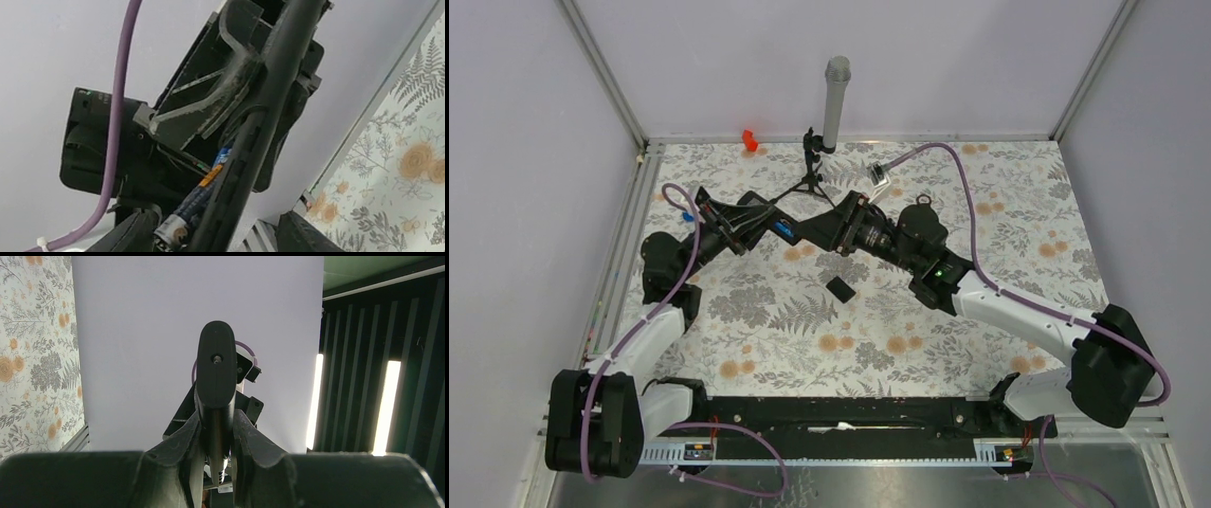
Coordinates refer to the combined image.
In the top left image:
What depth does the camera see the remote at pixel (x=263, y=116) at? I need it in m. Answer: 0.162 meters.
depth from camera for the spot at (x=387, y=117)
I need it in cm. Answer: 60.5 centimeters.
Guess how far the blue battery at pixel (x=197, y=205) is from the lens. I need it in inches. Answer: 5.9 inches.
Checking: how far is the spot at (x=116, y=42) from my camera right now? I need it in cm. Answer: 63.3 centimeters.
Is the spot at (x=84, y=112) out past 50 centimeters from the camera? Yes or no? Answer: No.
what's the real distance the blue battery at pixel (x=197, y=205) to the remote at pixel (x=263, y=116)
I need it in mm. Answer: 38 millimeters.
